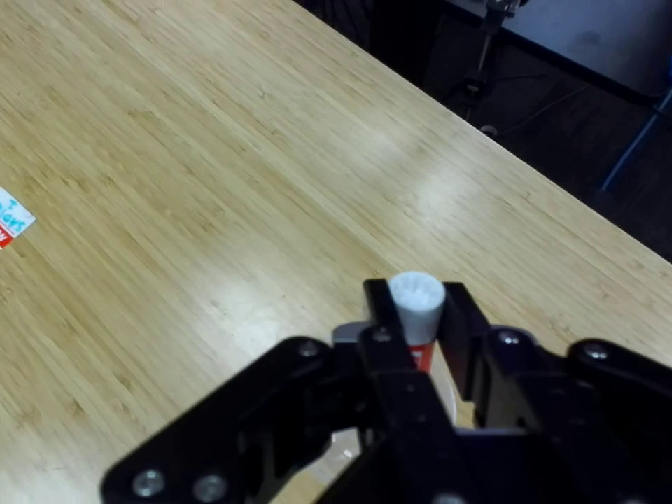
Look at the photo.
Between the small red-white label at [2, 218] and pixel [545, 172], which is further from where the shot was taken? pixel [545, 172]
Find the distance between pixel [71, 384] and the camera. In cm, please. 37.9
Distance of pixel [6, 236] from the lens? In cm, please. 42.3
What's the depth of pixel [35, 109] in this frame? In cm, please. 47.0
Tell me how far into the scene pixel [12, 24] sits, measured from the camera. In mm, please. 506
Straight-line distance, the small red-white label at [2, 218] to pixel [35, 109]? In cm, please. 11.1
